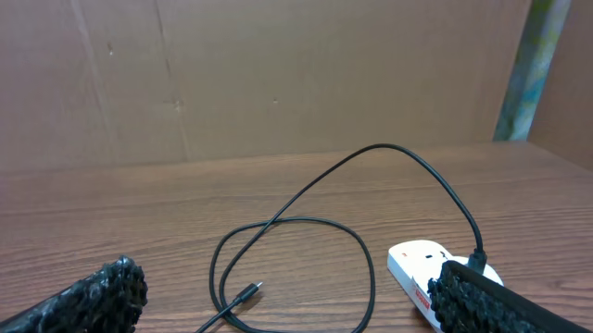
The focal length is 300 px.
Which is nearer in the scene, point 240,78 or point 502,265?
point 502,265

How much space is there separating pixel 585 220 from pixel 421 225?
22.1 cm

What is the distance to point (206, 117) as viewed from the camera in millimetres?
602

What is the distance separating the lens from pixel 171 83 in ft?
1.88

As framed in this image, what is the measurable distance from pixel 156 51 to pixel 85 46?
12.3cm

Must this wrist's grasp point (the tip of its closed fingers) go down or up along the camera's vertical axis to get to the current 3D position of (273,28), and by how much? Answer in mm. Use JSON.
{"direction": "up", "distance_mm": 283}

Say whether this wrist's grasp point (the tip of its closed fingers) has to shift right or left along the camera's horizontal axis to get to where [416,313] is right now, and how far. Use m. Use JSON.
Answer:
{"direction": "right", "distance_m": 0.119}

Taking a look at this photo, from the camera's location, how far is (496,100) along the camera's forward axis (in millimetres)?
625

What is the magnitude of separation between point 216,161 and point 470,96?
543 millimetres

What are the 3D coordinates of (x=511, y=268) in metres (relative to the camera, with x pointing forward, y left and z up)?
(0.333, -0.244, -0.116)

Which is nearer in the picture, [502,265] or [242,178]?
[502,265]

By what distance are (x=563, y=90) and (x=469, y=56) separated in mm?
188

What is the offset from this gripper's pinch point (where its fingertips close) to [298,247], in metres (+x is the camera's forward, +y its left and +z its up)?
(0.285, -0.007, -0.069)

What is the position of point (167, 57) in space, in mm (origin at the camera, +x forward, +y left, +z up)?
(553, 234, 199)

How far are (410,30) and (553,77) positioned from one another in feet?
1.01

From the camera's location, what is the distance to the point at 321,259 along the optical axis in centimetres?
36.0

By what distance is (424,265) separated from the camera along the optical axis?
307 millimetres

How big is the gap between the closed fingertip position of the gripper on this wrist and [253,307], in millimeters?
237

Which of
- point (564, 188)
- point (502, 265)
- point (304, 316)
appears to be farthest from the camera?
point (564, 188)

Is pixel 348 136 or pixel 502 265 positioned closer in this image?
pixel 502 265

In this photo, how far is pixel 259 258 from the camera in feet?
1.19

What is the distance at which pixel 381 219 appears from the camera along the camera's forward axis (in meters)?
0.42

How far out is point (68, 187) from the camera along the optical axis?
0.55 m

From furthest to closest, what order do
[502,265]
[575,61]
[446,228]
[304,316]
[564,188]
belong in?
[575,61] > [564,188] > [446,228] > [502,265] > [304,316]

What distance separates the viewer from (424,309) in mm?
277

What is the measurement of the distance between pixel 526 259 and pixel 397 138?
1.138ft

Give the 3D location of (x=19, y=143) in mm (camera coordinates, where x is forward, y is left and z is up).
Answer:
(598, 550, 43)
